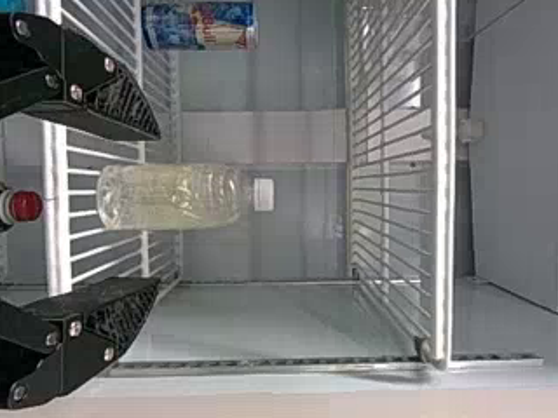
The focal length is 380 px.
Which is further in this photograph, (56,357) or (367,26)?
(367,26)

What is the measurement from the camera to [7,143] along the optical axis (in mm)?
609

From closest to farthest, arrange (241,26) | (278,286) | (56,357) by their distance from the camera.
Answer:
(56,357) < (241,26) < (278,286)

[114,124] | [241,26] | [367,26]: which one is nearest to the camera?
[114,124]

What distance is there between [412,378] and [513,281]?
296 mm

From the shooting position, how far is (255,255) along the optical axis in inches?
24.49

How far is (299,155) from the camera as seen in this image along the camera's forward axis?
23.75 inches

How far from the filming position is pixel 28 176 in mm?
614

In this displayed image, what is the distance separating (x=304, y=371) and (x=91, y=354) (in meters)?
0.222

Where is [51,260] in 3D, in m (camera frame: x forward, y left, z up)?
(0.267, 0.160, -0.036)

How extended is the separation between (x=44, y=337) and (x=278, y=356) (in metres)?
0.262

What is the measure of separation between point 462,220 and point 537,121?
207mm

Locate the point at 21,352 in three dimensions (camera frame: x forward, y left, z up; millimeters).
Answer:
(107, 72, -40)

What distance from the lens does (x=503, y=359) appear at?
31.5 cm

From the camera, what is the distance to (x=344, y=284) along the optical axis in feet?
1.914

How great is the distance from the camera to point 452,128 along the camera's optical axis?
270mm

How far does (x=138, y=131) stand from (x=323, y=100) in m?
0.487

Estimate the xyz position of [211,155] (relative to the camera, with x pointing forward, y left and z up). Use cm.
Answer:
(60.5, 10.6, 8.5)

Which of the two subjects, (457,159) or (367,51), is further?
(457,159)

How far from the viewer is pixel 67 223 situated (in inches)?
10.79

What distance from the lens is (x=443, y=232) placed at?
27.5 centimetres

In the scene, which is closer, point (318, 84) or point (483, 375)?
point (483, 375)

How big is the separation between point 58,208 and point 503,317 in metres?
0.454
